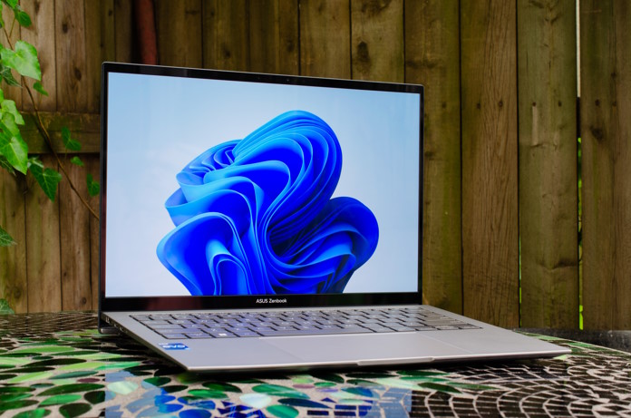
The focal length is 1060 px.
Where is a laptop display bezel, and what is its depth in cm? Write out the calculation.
Pixel: (243, 299)
Opposite edges: (101, 201), (420, 204)
Size in the image = √((420 - 101)² + (204 - 201)²) = 319 px
Physical size ≈ 28.8 cm
Depth = focal length · physical size / size in the image = 1060 · 28.8 / 319 = 95.7 cm
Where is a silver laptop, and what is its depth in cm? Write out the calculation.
Pixel: (273, 222)
Opposite edges: (102, 139), (563, 353)
Size in the image = √((563 - 102)² + (353 - 139)²) = 508 px
Physical size ≈ 45.5 cm
Depth = focal length · physical size / size in the image = 1060 · 45.5 / 508 = 94.9 cm
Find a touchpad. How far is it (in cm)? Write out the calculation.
Pixel: (366, 347)
Opposite edges: (266, 340), (466, 353)
Size in the image = √((466 - 266)² + (353 - 340)²) = 200 px
Physical size ≈ 14.7 cm
Depth = focal length · physical size / size in the image = 1060 · 14.7 / 200 = 77.9 cm
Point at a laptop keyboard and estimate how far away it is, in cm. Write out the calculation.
Pixel: (297, 324)
Opposite edges: (134, 318), (477, 326)
Size in the image = √((477 - 134)² + (326 - 318)²) = 343 px
Physical size ≈ 28.2 cm
Depth = focal length · physical size / size in the image = 1060 · 28.2 / 343 = 87.1 cm
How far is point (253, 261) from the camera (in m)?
0.949
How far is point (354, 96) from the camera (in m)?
1.014
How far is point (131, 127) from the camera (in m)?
0.938
